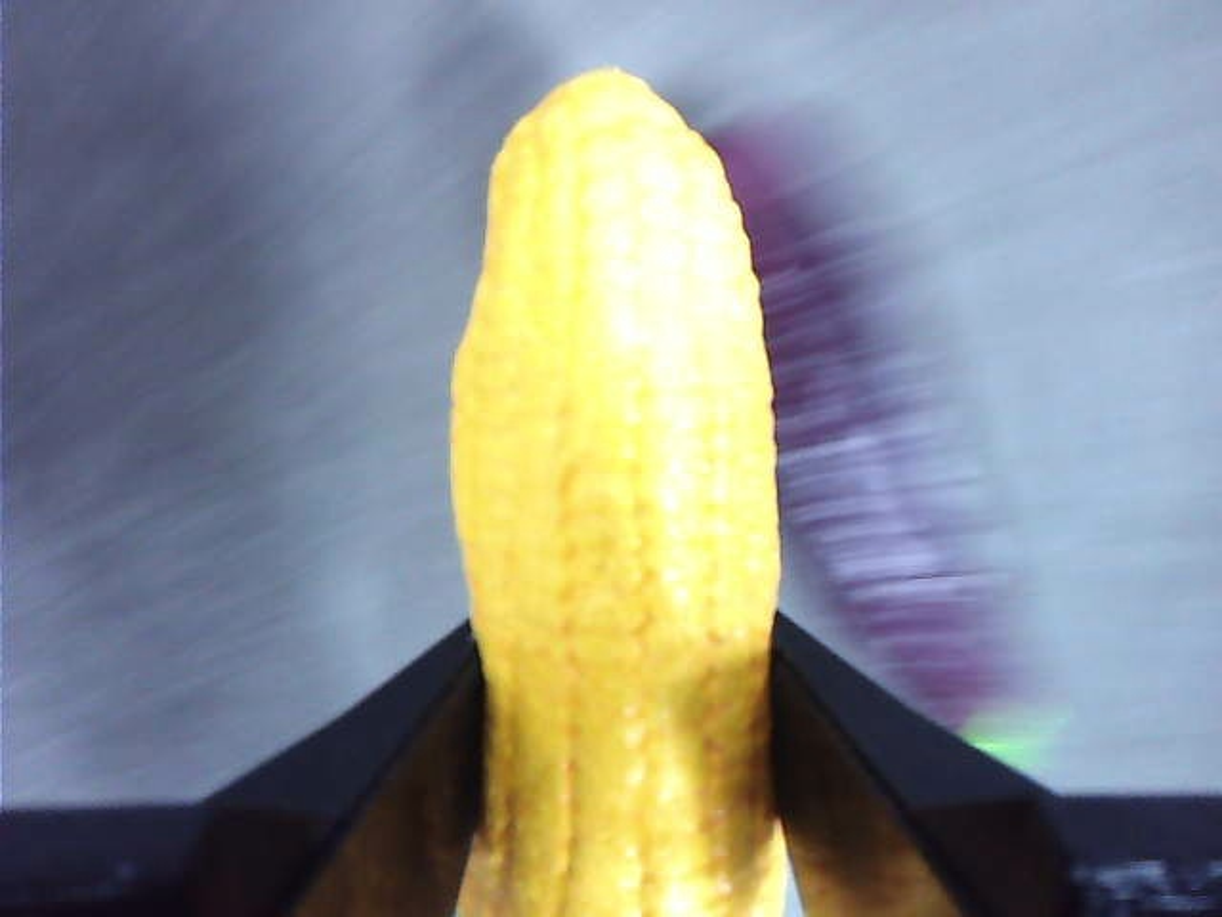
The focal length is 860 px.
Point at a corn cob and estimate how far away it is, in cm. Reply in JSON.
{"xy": [613, 463], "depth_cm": 9.2}
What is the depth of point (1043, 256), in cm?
22.5
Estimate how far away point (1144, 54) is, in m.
0.225
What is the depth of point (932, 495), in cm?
22.3
